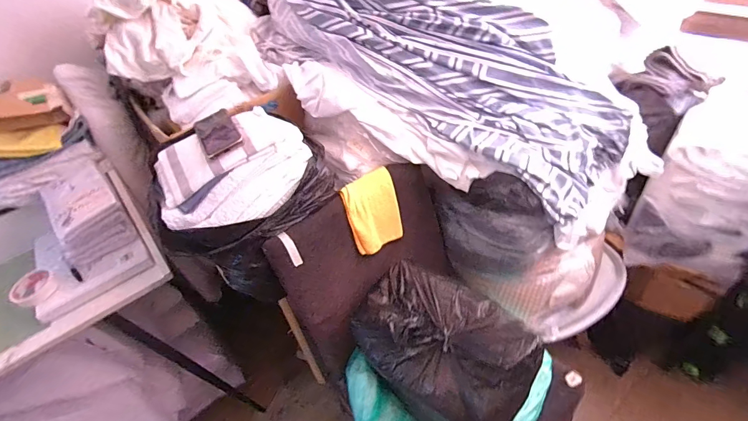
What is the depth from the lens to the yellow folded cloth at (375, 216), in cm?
86.3
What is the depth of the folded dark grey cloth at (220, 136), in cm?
77.2
